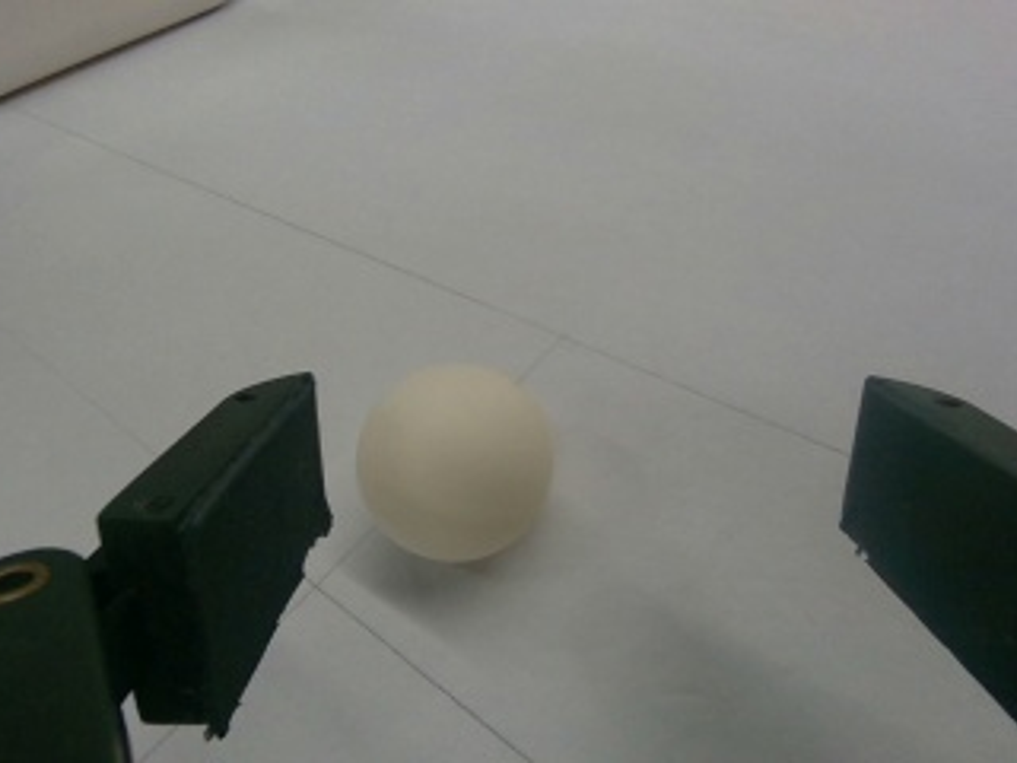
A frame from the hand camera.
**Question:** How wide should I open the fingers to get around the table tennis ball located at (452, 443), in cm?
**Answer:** Around 3.7 centimeters across.

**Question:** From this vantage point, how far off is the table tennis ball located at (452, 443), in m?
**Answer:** The table tennis ball located at (452, 443) sits about 0.125 meters away.

